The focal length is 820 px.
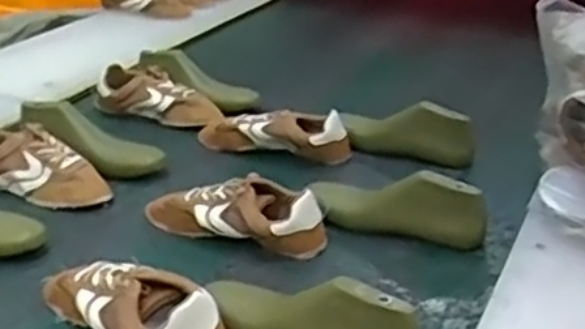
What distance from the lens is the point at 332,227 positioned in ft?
3.698

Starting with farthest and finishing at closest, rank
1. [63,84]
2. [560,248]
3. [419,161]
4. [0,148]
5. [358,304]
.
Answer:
[63,84] > [419,161] > [0,148] > [560,248] > [358,304]

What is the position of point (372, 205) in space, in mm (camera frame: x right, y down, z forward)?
(109, 56, 1106)

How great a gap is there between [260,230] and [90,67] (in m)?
0.673

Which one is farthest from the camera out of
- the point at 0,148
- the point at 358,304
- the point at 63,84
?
the point at 63,84

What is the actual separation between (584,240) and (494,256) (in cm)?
12.9

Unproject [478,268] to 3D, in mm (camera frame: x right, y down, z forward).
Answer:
(239, 134, 1038)

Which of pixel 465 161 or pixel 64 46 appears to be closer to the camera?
pixel 465 161

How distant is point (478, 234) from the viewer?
3.517 ft

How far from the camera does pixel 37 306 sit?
0.953 metres

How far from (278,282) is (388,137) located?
37.9cm

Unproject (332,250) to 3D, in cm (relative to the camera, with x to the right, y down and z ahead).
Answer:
(5.3, 11.3, 107.5)

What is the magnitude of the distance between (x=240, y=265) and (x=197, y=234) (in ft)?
0.233

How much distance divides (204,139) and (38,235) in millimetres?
385

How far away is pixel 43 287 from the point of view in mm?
965

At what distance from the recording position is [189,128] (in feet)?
4.755

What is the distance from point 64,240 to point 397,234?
0.441 m

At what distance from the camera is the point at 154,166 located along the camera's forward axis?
4.120 feet

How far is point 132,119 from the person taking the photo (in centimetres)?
144.4

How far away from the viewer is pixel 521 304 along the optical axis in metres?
0.952

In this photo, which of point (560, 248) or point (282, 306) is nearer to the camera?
point (282, 306)

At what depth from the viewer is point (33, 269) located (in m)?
1.023

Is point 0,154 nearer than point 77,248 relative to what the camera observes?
No
